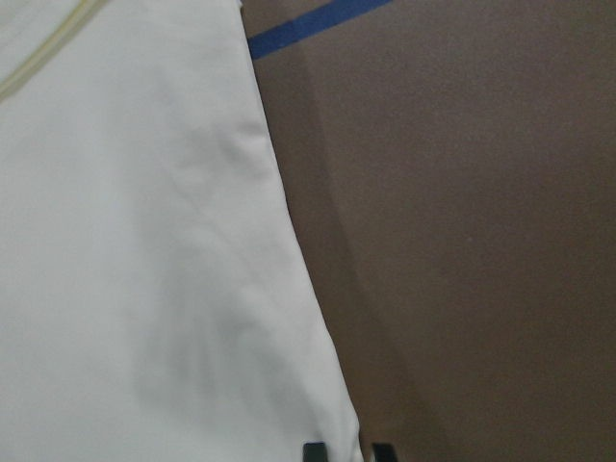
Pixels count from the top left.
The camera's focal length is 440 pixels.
- lens-to-point [46, 159] distance: 209 mm.
- point [364, 285] depth estimate: 170 mm.
- measured distance point [289, 139] to point [426, 274]: 77 mm.
- estimated 3D distance, point [364, 285] to point [119, 359]: 113 mm.
- point [526, 303] distance from lens: 155 mm.
- camera-nearest of point [426, 274] and point [119, 359]: Point [426, 274].
- range to point [388, 166]: 170 mm.
